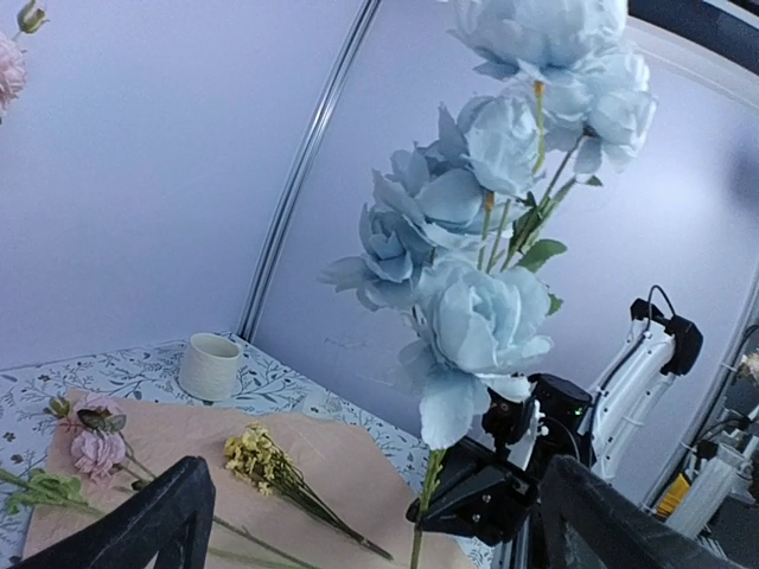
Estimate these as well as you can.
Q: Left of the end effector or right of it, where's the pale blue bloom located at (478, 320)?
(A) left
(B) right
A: B
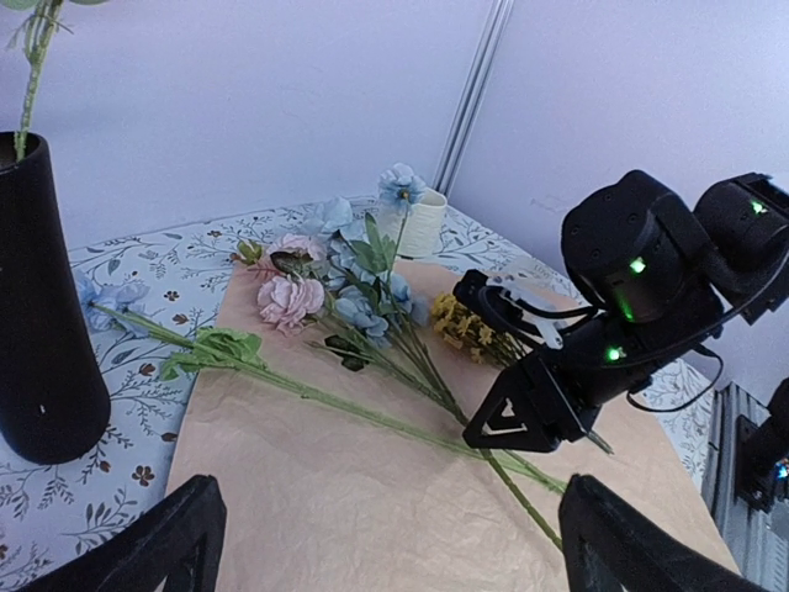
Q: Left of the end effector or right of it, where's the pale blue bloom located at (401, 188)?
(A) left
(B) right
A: B
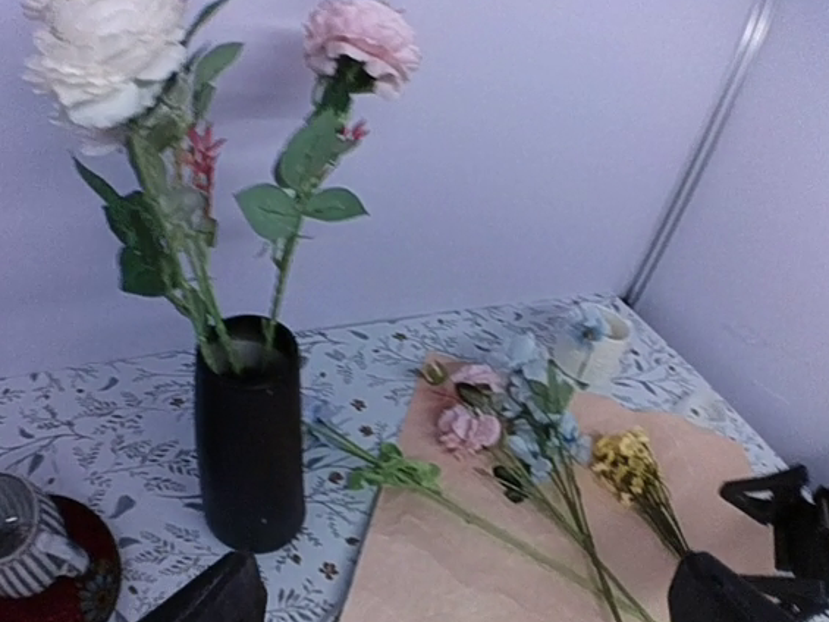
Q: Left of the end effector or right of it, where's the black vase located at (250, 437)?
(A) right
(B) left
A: B
